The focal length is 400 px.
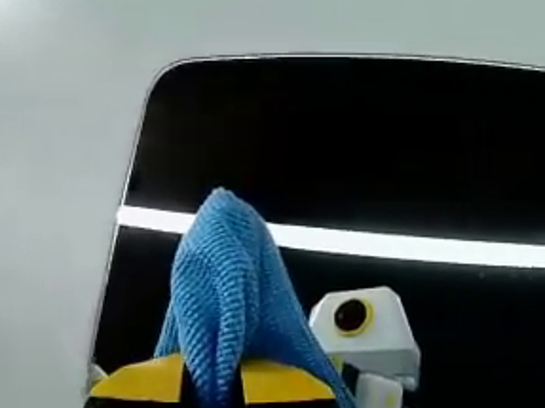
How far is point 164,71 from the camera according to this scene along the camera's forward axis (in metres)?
0.173

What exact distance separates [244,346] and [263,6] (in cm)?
15.3

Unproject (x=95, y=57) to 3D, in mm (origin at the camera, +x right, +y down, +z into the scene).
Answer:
(-94, -80, 192)

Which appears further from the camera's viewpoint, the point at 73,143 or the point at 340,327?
the point at 73,143

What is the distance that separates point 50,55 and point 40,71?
11 millimetres

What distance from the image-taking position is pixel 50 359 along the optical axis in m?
0.147

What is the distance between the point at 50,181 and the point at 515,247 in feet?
0.667

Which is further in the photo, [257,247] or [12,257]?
[12,257]

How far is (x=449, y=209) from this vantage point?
131 millimetres

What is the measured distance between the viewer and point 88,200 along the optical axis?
166 mm

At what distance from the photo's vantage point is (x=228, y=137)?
156mm

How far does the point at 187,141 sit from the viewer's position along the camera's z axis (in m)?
0.159

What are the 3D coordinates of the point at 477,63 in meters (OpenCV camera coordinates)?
(0.088, -0.055, 0.144)

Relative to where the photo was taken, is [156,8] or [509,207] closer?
[509,207]

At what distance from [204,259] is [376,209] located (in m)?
0.064

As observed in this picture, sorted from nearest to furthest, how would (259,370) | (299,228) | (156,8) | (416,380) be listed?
(259,370), (416,380), (299,228), (156,8)

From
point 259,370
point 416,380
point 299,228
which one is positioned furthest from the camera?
point 299,228

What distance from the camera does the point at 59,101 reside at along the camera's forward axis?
0.616 feet

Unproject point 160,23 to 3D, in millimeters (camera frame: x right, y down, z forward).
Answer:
(-56, -95, 188)

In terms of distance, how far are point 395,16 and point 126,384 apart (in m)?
0.172

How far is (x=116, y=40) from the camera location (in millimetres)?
192

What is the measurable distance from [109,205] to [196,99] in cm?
6.0

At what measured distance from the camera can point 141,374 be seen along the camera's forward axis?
0.278 ft
